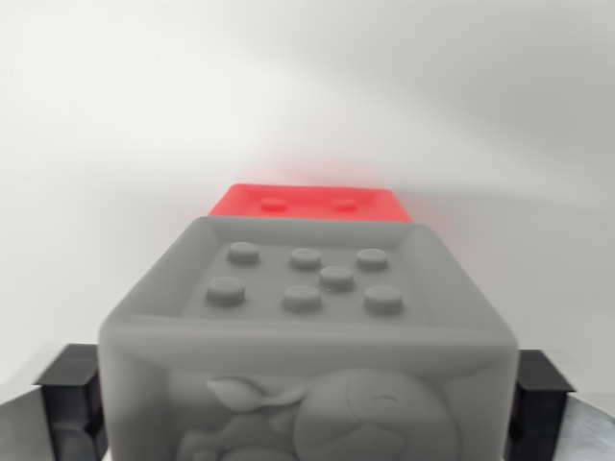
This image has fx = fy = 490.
1. Work out which of the surface at (435,221) and the surface at (239,298) is closer to the camera.
The surface at (239,298).
2. Depth estimate for the surface at (312,98), please. (Unit: m)
0.156 metres.
3. Tell me which of the surface at (113,64) and the surface at (10,315) sits nearer to the lens.
The surface at (113,64).
4. Estimate the distance from the camera to the surface at (297,199). (Unit: m)
0.153 metres.
5. I want to know how far the surface at (506,312) is from the camera. (Unit: m)
0.176 metres.
